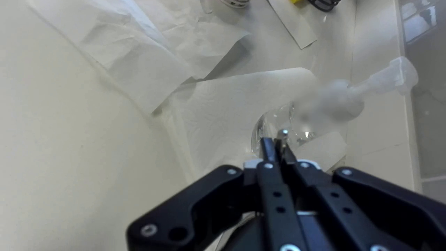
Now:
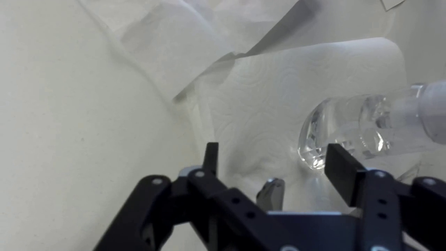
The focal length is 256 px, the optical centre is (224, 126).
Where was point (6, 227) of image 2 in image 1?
[22, 219]
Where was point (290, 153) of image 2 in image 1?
[246, 153]
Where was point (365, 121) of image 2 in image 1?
[294, 119]
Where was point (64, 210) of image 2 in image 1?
[70, 203]
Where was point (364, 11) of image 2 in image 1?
[285, 50]
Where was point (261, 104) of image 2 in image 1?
[219, 114]
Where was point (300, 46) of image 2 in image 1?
[242, 74]
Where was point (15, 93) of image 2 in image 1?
[26, 112]
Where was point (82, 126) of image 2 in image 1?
[81, 136]
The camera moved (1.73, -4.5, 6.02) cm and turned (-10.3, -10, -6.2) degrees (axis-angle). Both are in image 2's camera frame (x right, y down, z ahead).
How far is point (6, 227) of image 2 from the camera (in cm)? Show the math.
Match in image 1: (22, 219)
Lens distortion: small
Without the rotation = (22, 219) rotated by (10.3, 10, 6.2) degrees = (87, 146)
Shift in x = 87 - 6 = 81 px
Pixels from centre = 87 - 224 = -137 px
Depth = (focal length · move right - pixels from centre · move ahead) / shift = (256 · 1.73 - (-137) · 6.02) / 81 = (442.88 - (-824.74)) / 81 = 1267.62 / 81 = 15.6 cm
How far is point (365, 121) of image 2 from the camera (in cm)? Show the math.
Match in image 1: (294, 119)
Lens distortion: small
Without the rotation = (294, 119) rotated by (10.3, 10, 6.2) degrees = (350, 81)
Shift in y = 81 - 121 = -40 px
Pixels from centre = 81 - 126 = -45 px
Depth = (focal length · move down - pixels from centre · move ahead) / shift = (256 · (-4.5) - (-45) · 6.02) / (-40) = (-1152 - (-270.9)) / (-40) = -881.1 / (-40) = 22.0 cm
